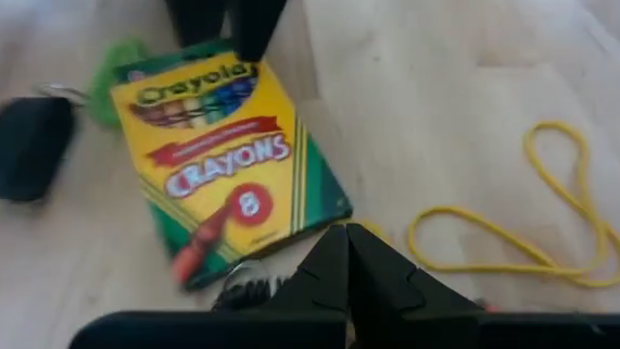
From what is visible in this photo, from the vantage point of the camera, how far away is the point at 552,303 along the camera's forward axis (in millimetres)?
126

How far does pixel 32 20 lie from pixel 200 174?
17.4 cm

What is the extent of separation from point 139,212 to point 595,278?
0.597 feet

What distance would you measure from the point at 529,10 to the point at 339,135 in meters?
0.160

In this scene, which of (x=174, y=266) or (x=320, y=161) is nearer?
(x=174, y=266)

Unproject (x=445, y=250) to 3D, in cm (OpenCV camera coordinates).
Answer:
(5.3, 3.0, 13.7)

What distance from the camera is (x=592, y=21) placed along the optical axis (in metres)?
0.213

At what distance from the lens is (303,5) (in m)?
0.221

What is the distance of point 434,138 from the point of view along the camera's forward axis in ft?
0.546

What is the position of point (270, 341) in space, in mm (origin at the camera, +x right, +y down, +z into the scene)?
(-4, 17, 36)

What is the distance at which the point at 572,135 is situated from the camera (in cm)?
16.7

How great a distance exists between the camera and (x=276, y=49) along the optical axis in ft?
0.657

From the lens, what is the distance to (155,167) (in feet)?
0.462

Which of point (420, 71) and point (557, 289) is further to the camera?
point (420, 71)

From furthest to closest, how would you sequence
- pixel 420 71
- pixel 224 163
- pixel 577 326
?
pixel 420 71
pixel 224 163
pixel 577 326

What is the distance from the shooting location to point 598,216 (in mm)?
144

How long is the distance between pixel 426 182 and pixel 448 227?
2.2 centimetres

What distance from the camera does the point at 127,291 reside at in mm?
130

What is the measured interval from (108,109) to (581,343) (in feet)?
0.639

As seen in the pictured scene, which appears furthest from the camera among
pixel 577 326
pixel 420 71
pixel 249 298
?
pixel 420 71

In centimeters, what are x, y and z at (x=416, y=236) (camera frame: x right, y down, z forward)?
(4.3, 2.5, 14.1)

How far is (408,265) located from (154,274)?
10.0 centimetres

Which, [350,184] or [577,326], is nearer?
[577,326]
